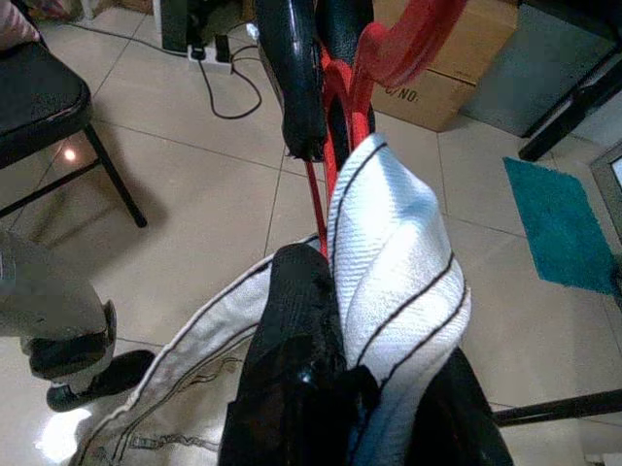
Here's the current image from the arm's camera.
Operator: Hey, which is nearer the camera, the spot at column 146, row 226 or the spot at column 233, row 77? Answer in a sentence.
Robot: Between the spot at column 146, row 226 and the spot at column 233, row 77, the lens is nearest to the spot at column 146, row 226.
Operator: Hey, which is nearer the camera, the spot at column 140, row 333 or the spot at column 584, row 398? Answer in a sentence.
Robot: Between the spot at column 140, row 333 and the spot at column 584, row 398, the lens is nearest to the spot at column 584, row 398.
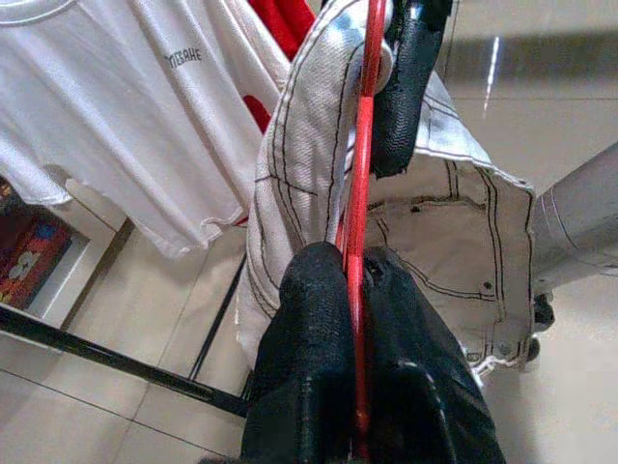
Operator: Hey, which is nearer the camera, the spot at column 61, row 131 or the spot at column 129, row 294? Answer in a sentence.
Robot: Between the spot at column 61, row 131 and the spot at column 129, row 294, the lens is nearest to the spot at column 61, row 131.
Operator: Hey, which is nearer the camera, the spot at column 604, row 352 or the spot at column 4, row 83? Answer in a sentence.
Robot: Between the spot at column 604, row 352 and the spot at column 4, row 83, the lens is nearest to the spot at column 4, row 83.
